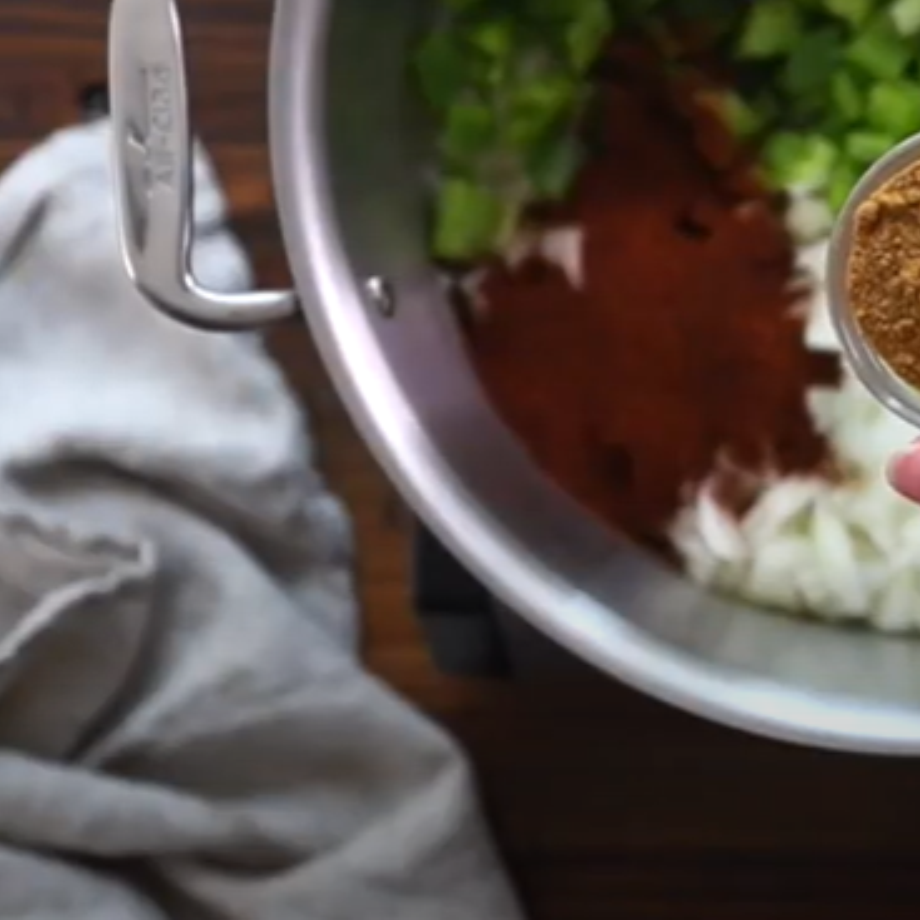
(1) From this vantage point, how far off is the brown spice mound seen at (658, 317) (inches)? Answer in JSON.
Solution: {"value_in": 27.0}
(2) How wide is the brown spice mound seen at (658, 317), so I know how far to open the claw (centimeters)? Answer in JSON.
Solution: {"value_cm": 7.7}
